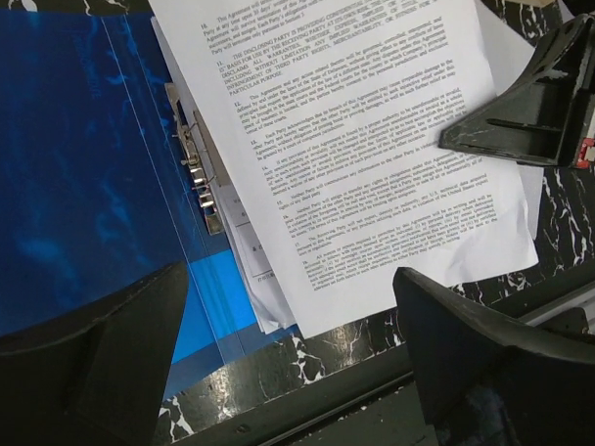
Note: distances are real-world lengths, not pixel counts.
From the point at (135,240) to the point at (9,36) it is eighteen centimetres.
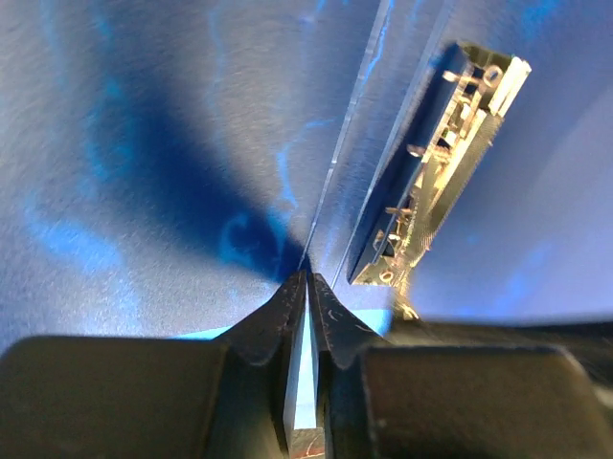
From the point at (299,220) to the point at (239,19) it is seven centimetres.
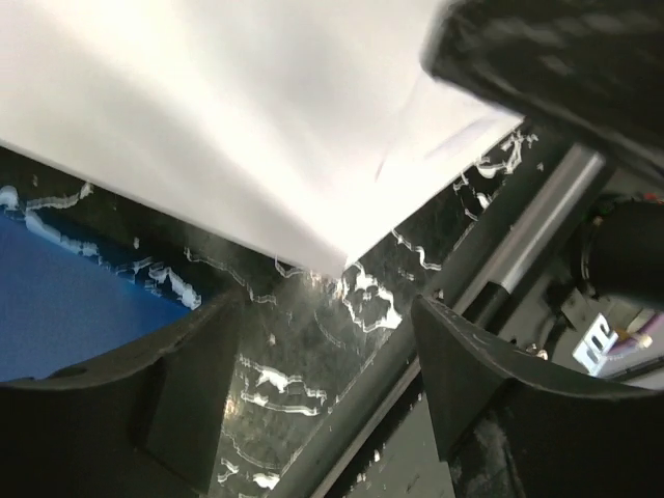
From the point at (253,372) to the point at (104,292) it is seven centimetres.
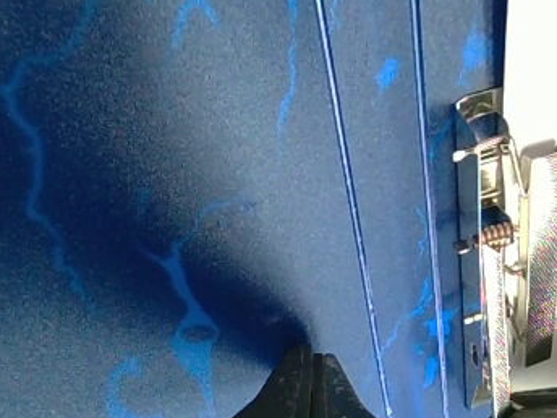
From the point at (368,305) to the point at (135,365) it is six centimetres.
